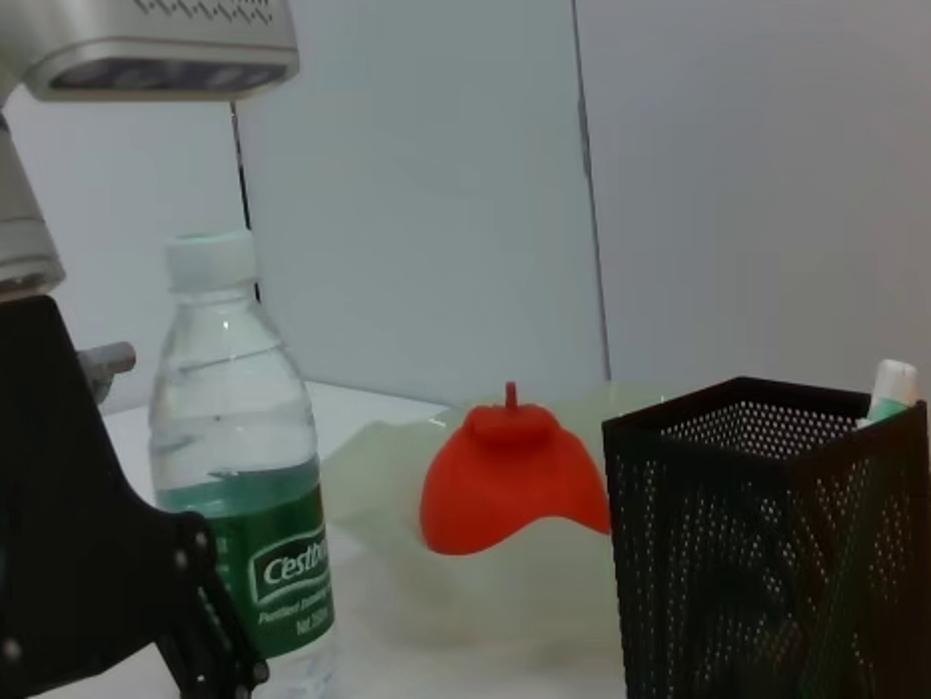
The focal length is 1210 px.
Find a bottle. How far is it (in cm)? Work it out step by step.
Position in the image: (230, 414)
Edge pixels: (154, 477), (317, 460)
Span in the image = sqrt((317 - 154)^2 + (477 - 460)^2) = 164 px
True span ≈ 5.7 cm
Depth = focal length * true span / span in the image = 1210 * 5.7 / 164 = 42.1 cm
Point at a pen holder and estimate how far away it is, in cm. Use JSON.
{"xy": [772, 524], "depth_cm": 33.4}
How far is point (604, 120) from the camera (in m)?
0.716
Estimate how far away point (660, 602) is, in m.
0.370
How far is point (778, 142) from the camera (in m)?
0.631
